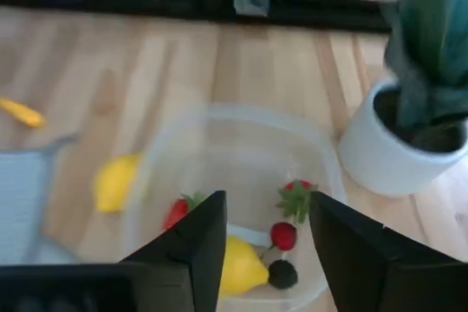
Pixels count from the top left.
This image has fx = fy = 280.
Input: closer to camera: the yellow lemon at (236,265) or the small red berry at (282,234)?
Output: the yellow lemon
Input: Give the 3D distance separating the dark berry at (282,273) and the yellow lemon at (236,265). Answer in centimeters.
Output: approximately 4.4 centimeters
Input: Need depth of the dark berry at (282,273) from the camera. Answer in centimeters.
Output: approximately 21.7 centimeters
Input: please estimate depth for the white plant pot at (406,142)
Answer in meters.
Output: approximately 0.239 meters
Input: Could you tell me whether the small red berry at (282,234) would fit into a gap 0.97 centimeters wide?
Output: no
